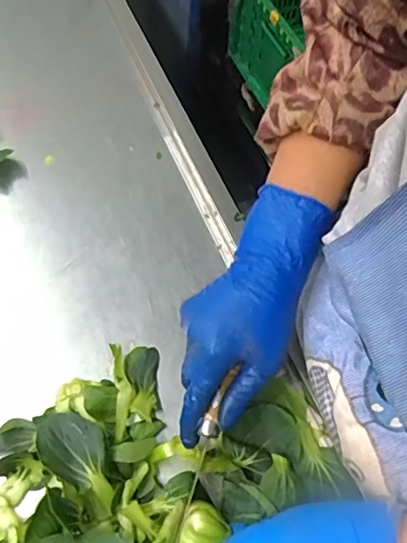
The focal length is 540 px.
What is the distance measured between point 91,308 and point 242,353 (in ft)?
0.547

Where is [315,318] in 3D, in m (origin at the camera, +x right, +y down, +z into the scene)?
(0.077, 0.034, 0.384)

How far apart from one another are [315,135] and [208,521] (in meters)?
0.270

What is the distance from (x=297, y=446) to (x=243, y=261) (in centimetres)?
14.5

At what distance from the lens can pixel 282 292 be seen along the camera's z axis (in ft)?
1.216

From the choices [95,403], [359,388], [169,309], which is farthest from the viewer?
[169,309]

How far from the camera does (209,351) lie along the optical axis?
0.357 meters

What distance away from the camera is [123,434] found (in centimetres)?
40.4

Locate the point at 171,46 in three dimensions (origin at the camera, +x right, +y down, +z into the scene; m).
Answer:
(-0.084, -0.555, 1.373)

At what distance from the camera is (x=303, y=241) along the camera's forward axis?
374 mm

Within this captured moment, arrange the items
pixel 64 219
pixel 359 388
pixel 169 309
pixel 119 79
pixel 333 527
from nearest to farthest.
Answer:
pixel 333 527, pixel 359 388, pixel 169 309, pixel 64 219, pixel 119 79

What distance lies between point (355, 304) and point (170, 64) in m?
1.186

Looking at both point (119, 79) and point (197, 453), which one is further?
point (119, 79)

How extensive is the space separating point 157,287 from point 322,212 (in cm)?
17.2

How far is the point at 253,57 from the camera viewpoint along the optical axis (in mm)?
1261

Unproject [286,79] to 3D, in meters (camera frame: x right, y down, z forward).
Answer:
(0.059, -0.139, 0.407)

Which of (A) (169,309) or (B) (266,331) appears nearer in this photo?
(B) (266,331)

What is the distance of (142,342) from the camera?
456 mm

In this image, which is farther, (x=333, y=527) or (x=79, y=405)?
(x=79, y=405)

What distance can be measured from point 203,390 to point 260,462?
77 millimetres

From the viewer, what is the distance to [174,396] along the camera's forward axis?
0.431 metres

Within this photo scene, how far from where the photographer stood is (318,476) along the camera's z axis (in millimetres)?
396

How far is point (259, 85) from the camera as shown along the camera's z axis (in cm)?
128.0
